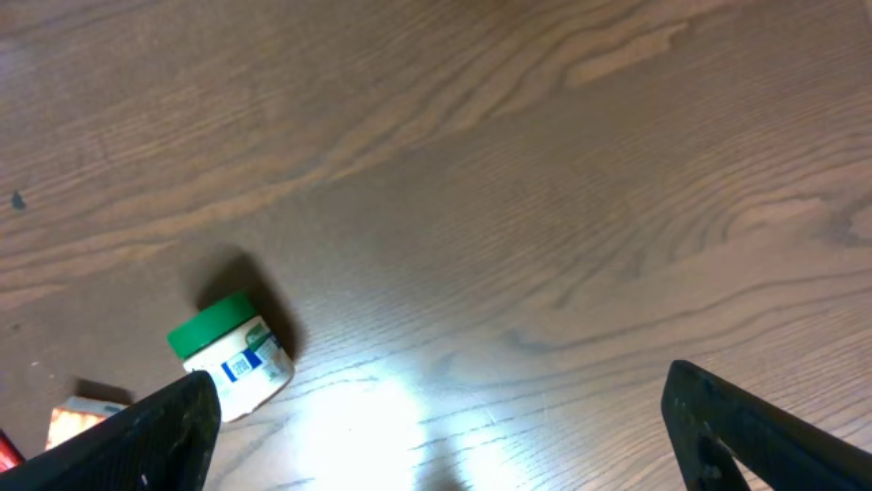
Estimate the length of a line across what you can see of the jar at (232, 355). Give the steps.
True span ≈ 8.0 cm
Opposite edges: (201, 313), (264, 399)
Apparent span = √((264 - 201)² + (399 - 313)²) = 107 px
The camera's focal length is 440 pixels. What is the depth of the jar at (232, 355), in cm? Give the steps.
Distance = focal length × true span / apparent span = 440 × 8.0 / 107 = 32.9 cm
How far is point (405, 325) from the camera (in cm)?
39.6
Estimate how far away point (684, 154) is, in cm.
39.6
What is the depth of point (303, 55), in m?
0.38
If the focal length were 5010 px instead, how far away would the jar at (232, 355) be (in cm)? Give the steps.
Distance = focal length × true span / apparent span = 5010 × 8.0 / 107 = 374.6 cm
